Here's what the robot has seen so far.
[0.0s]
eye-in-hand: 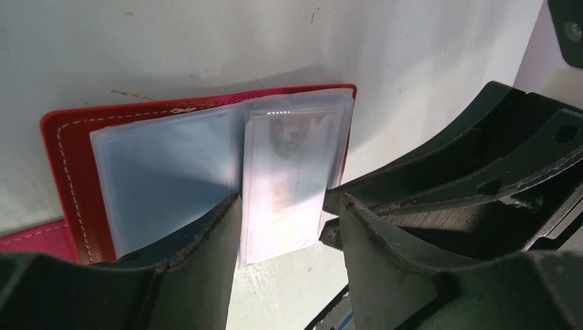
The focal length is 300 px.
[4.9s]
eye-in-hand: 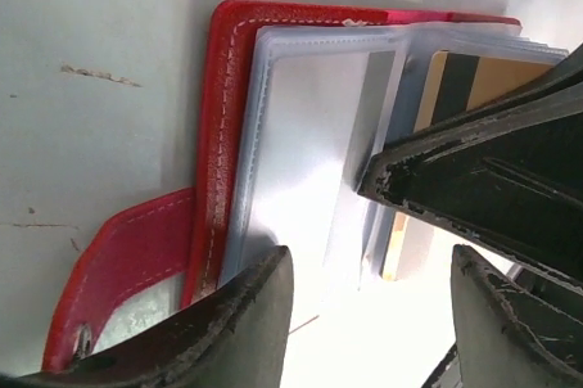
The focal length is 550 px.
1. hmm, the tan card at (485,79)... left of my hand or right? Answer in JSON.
{"answer": "right"}
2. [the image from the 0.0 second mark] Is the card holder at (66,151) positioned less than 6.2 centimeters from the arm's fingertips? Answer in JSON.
{"answer": false}
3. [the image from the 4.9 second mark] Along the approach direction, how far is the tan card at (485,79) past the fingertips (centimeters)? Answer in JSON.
{"answer_cm": 6.2}
